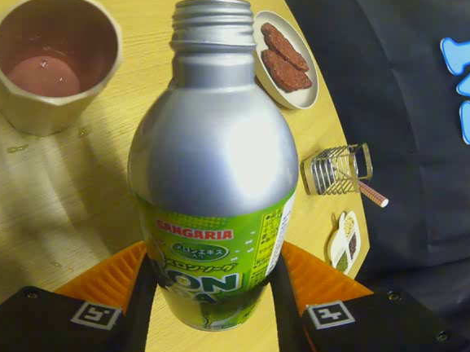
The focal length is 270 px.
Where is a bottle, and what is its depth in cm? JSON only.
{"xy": [213, 158], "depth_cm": 7.4}
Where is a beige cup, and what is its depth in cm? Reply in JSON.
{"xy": [57, 46], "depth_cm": 19.0}
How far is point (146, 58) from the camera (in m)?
0.294
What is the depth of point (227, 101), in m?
0.079
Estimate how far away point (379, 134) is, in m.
0.655
